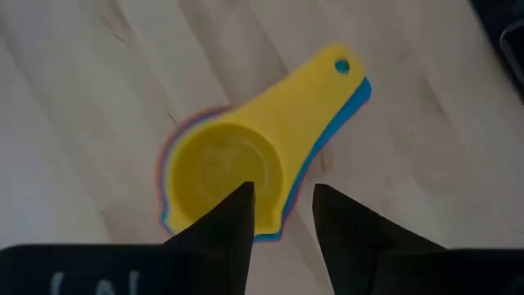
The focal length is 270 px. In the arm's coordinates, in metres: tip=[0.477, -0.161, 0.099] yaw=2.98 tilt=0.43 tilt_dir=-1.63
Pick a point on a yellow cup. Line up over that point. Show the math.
Yellow cup: pixel (245, 164)
Spot straight below the gripper: (285, 189)
Offset right in the picture ≈ -0.025 m
Offset up in the picture ≈ 0.014 m
Picture right, in the arm's axes = (cos(yaw), sin(yaw)) = (cos(2.98), sin(2.98)) = (-0.987, 0.161)
Picture up, in the arm's axes = (-sin(yaw), cos(yaw)) = (-0.161, -0.987)
Move = offset right × picture right + offset up × picture up = -0.025 × (-0.987, 0.161) + 0.014 × (-0.161, -0.987) = (0.022, -0.018) m
New position = tip + move = (0.477, -0.161) + (0.022, -0.018) = (0.499, -0.179) m
Distance to move = √(0.022² + (-0.018)²) = 0.028 m
Lined up already (within 0.02 m)? 0.028 ≥ 0.02, so no
